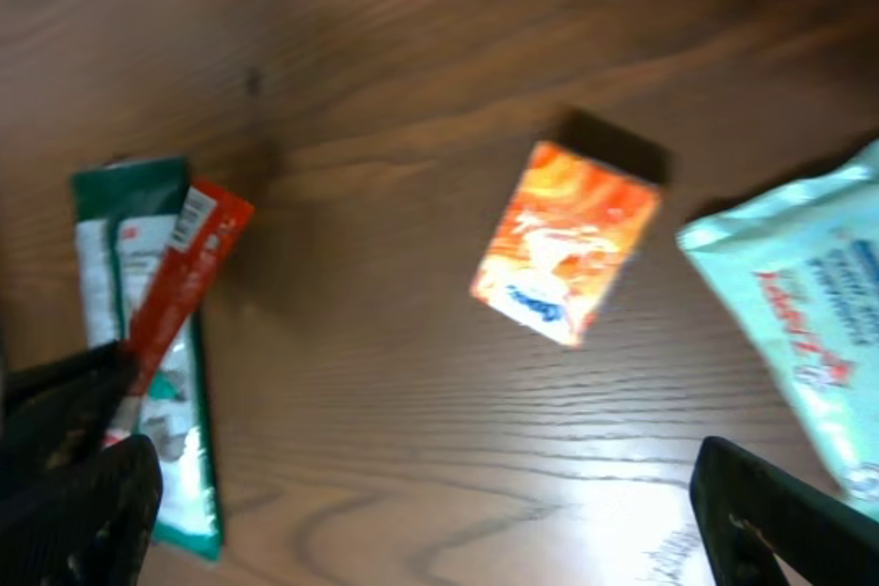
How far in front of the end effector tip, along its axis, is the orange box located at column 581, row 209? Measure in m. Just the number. 0.131
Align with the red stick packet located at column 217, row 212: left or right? left
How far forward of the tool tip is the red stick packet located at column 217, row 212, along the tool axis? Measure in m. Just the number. 0.196
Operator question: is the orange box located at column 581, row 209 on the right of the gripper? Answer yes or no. Yes.
